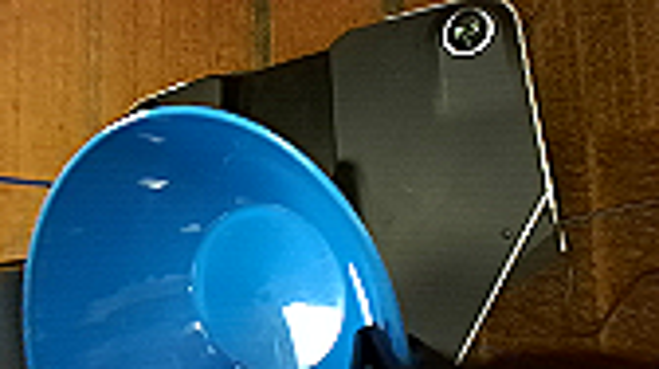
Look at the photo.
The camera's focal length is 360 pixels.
**What depth does the camera see the spot at 292,304 at, in cm? Number only.**
16.7

**Along the viewing direction, how far away is the blue bowl near 205,245, in cm? Number only.**
18.6

**Any idea how far the wooden floor near 119,68 is from the spot at 158,323, in cm? Number only.**
114.9

**Is the spot at 464,198 or is the wooden floor near 119,68 the farther one from the camera?**
wooden floor near 119,68

**Estimate how far from the lens the spot at 158,323 is. (in cm) Number only.**
17.4

**For this image, determine the depth of the spot at 358,339. (in cm) Number only.**
10.3

**I want the one farther from the camera, the spot at 609,268 or the spot at 339,104.**
spot at 609,268

**Q: distance between the spot at 339,104 and the blue bowl near 205,245, in cm? Number only.**
31.9

